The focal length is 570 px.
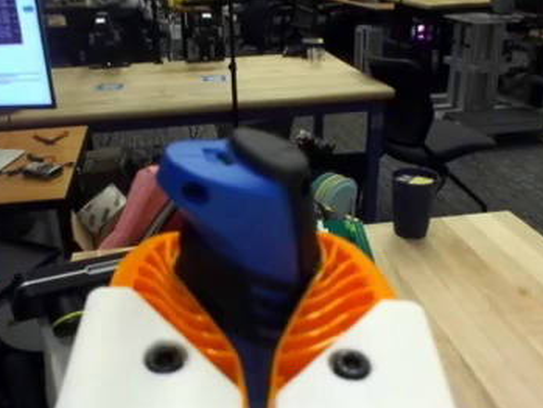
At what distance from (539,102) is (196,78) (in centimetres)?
280.0

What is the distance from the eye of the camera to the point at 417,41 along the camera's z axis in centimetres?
473.6

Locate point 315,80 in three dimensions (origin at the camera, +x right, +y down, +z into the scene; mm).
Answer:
(192, -552, 2538)

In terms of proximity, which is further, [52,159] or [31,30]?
[52,159]

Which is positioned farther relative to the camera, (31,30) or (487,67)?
(487,67)

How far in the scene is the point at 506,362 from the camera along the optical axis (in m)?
0.68

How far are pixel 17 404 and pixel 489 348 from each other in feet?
1.85

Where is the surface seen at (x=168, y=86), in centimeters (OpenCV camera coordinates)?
(-44.9, -51.3, 245.8)

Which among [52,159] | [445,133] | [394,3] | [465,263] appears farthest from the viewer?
[394,3]

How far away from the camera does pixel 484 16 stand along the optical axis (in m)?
3.79

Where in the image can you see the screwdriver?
(246, 221)

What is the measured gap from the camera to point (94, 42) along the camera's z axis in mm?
2847

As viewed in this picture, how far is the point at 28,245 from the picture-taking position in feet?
3.12

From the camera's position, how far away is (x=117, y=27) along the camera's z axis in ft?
9.86

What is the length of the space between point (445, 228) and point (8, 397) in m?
0.81

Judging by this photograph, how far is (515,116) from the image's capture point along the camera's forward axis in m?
3.90

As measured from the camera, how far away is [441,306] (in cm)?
77.9

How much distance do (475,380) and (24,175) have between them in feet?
4.21
